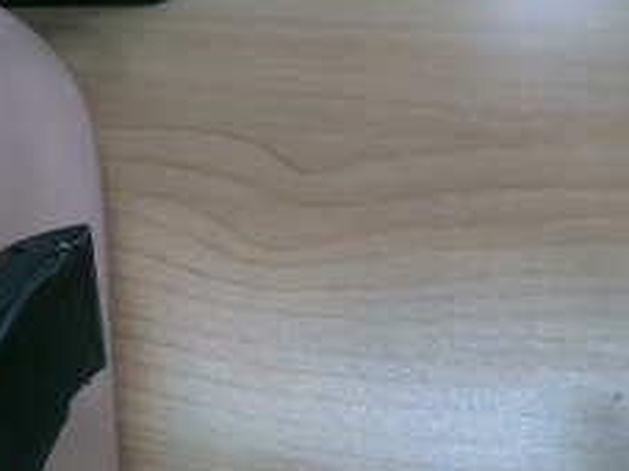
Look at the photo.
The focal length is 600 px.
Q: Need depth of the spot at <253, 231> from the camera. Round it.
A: 16cm
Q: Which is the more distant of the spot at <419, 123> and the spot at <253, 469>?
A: the spot at <419, 123>
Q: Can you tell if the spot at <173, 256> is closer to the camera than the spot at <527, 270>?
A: no
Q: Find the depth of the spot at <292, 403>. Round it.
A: 13cm
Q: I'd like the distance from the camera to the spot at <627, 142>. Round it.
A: 15cm
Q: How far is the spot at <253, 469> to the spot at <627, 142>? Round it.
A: 12cm
